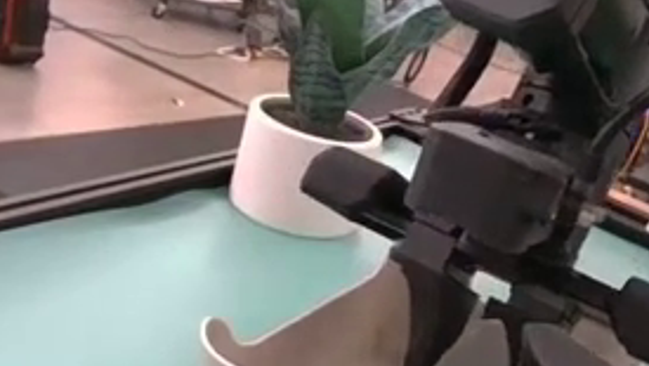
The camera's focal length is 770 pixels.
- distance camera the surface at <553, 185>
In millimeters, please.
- I'd estimate 254 mm.
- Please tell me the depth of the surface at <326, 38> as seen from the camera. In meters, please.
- 0.551 m from the camera.
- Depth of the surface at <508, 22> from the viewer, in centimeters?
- Somewhere near 25.7 cm.
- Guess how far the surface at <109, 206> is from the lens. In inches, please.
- About 20.6 in from the camera.
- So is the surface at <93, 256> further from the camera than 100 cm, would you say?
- nope
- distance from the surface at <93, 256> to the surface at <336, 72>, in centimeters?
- roughly 21.3 cm
